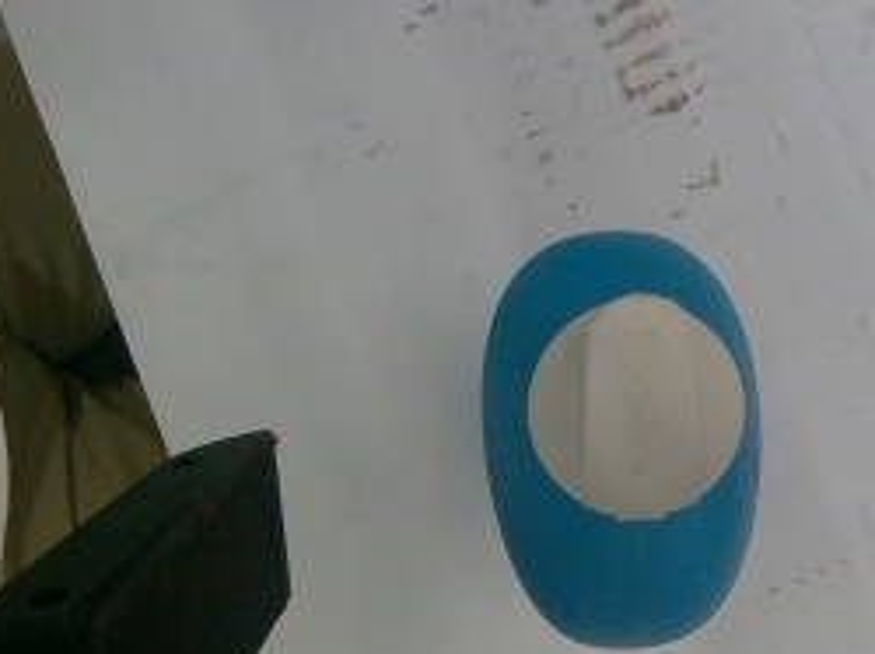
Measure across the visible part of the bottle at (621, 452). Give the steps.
Real size ~ 8.0 cm
Opposite edges: (621, 232), (621, 645)
Size in pixels = 645 - 232 = 413 px
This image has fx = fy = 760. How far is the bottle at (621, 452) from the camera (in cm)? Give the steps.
Distance = focal length * real size / size in pixels = 760 * 8.0 / 413 = 14.7 cm
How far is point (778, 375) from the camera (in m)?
0.302
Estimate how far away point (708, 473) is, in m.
0.113
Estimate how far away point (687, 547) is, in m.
0.135
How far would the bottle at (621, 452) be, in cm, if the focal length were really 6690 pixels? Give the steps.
Distance = focal length * real size / size in pixels = 6690 * 8.0 / 413 = 129.6 cm
